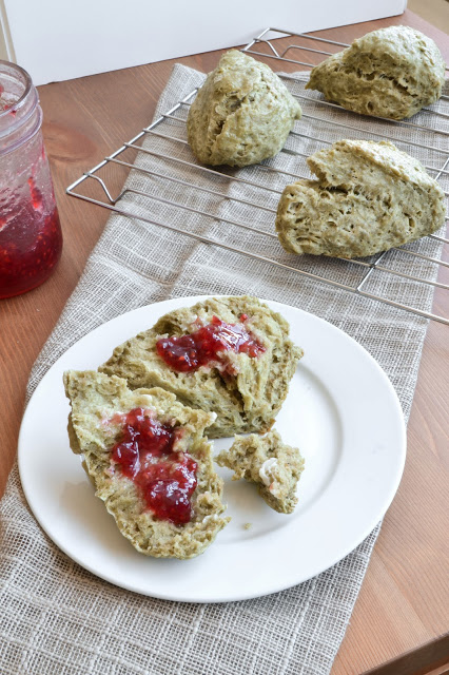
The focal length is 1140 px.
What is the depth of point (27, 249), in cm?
71.3
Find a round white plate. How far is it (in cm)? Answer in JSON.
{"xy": [275, 543], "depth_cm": 57.1}
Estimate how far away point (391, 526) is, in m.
0.601
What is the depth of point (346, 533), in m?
0.571
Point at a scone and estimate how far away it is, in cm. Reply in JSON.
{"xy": [215, 361], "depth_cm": 62.2}
